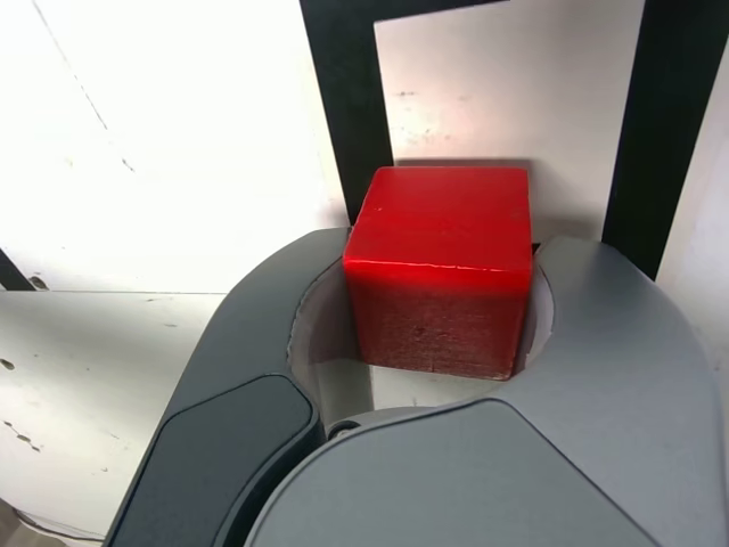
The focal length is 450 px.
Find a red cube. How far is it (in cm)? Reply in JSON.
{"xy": [442, 264], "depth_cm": 9.5}
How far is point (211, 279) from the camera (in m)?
0.19
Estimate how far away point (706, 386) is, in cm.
6.4
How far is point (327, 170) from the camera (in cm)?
14.1
